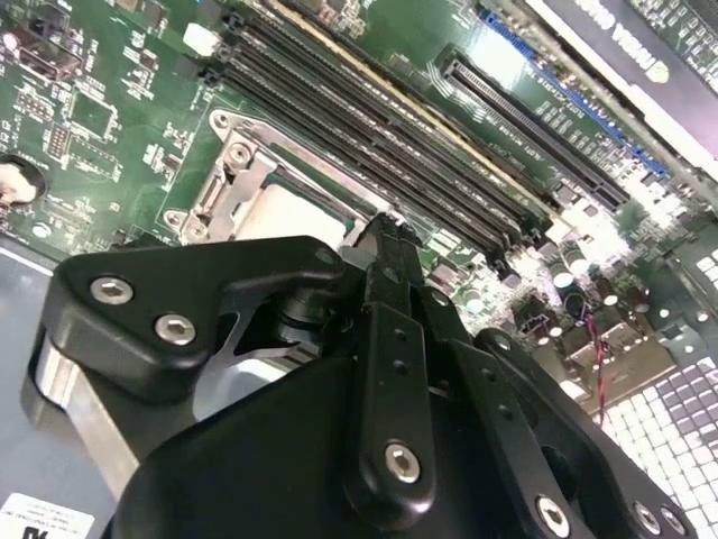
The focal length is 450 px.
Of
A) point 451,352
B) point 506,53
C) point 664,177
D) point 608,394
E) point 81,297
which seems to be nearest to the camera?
point 81,297

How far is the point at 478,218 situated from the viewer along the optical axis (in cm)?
18.8

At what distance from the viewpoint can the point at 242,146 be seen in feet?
0.568

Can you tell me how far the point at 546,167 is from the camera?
176mm

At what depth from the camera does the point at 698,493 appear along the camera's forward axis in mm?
162

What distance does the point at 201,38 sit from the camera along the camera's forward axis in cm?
14.1

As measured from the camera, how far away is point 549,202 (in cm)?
17.7

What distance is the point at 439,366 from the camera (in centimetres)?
10.0

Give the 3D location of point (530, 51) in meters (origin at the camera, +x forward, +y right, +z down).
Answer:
(0.142, 0.056, -0.069)

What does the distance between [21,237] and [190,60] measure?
144 mm

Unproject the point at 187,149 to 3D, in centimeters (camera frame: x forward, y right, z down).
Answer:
(18.4, -7.0, -4.9)

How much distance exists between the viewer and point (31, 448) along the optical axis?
172mm

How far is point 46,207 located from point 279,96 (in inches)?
5.07

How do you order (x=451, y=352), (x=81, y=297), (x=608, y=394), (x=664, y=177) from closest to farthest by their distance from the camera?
(x=81, y=297), (x=451, y=352), (x=664, y=177), (x=608, y=394)

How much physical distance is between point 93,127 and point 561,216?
0.197 metres

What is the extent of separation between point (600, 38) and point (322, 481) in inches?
3.76

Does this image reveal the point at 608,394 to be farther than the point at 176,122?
Yes

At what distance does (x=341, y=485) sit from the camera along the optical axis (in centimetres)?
6.3

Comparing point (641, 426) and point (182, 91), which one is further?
point (641, 426)

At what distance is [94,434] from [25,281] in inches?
7.47

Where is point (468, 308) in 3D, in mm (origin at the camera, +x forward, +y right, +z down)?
(216, 54, 20)

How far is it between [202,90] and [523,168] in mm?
129

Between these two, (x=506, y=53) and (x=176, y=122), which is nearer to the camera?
(x=506, y=53)
